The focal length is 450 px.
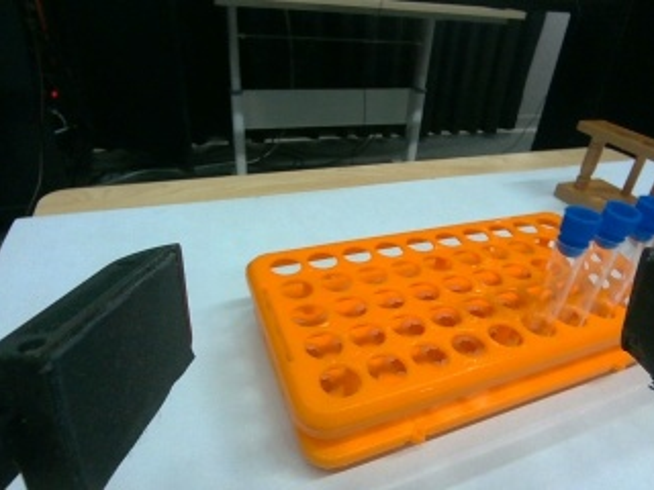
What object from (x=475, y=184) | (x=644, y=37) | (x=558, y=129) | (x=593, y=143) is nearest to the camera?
(x=593, y=143)

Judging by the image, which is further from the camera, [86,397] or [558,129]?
[558,129]

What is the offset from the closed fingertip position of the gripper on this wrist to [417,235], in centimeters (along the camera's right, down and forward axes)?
(4.3, -1.4, 18.7)

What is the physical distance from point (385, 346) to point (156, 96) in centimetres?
163.7

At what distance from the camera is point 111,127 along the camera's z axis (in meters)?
1.833

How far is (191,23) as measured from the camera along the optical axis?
183.2 cm

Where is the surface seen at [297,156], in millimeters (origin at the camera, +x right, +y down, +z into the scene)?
(-137, -424, 2143)

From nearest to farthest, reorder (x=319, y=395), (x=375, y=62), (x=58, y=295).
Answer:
(x=319, y=395) → (x=58, y=295) → (x=375, y=62)

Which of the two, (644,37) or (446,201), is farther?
(644,37)

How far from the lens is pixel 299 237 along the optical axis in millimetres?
383

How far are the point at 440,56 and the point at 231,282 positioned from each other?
2.264m

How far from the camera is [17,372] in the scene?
58 mm

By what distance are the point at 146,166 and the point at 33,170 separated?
0.647 metres

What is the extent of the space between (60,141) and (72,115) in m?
0.225

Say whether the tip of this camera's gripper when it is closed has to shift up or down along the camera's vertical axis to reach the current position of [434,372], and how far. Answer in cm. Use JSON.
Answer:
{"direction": "down", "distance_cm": 5.0}

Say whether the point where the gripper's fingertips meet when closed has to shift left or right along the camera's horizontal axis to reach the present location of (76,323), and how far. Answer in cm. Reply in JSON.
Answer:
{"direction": "left", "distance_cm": 5.4}

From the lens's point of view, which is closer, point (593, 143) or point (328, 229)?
point (328, 229)

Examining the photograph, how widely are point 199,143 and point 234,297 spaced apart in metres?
1.978

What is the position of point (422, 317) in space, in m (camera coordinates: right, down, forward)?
(0.050, 0.038, 0.229)

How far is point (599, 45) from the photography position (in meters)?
1.254

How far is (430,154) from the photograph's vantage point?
230.4cm

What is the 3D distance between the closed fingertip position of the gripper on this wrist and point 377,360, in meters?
0.105

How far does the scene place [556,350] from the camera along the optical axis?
0.215m

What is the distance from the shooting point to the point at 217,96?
2052mm

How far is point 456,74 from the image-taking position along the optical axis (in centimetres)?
234.1

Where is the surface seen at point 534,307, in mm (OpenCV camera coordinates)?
(113, 34, 232)

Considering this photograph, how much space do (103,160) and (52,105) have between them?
31.2 centimetres
